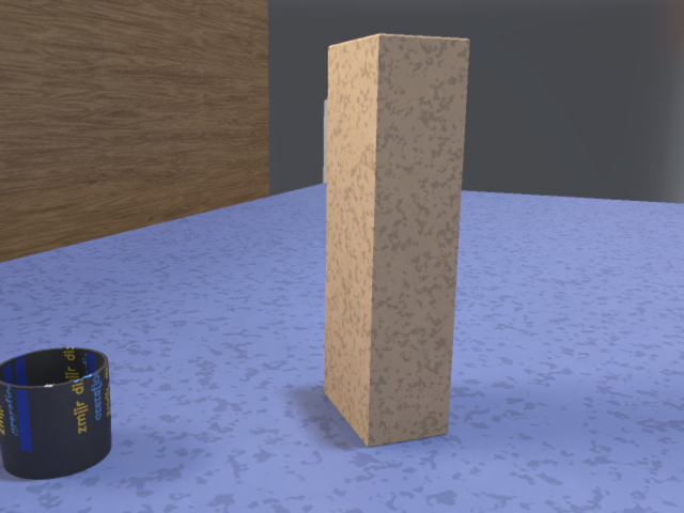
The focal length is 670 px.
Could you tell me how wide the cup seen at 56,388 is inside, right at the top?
4.8 centimetres
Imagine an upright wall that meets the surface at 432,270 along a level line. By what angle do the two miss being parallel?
0°
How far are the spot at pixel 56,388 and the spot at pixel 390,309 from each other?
15.7 centimetres
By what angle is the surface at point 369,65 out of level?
90°
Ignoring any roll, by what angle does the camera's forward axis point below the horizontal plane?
12°
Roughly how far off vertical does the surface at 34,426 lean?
1°
